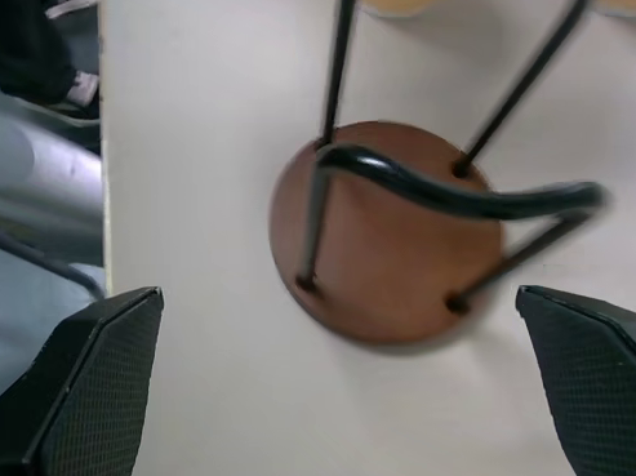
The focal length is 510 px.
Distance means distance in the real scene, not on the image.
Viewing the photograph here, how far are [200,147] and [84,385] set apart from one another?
0.644 feet

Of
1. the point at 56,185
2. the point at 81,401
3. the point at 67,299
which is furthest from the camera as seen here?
the point at 67,299

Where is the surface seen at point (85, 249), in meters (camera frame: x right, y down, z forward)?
(-0.205, 0.010, 0.435)

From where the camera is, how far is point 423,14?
28.7 cm

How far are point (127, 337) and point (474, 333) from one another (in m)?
0.18

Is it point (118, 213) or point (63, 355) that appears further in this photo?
point (118, 213)

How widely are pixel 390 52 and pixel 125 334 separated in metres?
0.24

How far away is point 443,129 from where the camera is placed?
0.26 meters

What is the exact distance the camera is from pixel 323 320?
0.22m

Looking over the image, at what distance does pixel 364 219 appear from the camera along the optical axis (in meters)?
0.23

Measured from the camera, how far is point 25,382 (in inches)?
2.47

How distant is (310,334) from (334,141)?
0.309 ft

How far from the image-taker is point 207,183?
0.24 metres

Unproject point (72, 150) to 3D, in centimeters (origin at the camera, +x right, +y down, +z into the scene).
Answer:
(-20.6, -7.4, 41.4)

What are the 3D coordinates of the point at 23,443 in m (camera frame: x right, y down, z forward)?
(-0.033, 0.023, 0.054)

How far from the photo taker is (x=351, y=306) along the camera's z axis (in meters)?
0.22

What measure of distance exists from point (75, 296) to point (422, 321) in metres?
0.89

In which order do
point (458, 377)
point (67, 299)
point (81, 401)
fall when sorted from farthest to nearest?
1. point (67, 299)
2. point (458, 377)
3. point (81, 401)

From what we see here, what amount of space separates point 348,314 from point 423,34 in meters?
0.16

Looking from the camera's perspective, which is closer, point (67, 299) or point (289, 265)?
point (289, 265)

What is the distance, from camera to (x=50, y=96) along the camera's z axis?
1.03 m

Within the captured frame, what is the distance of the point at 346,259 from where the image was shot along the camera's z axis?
22.8cm

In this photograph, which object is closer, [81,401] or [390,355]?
[81,401]
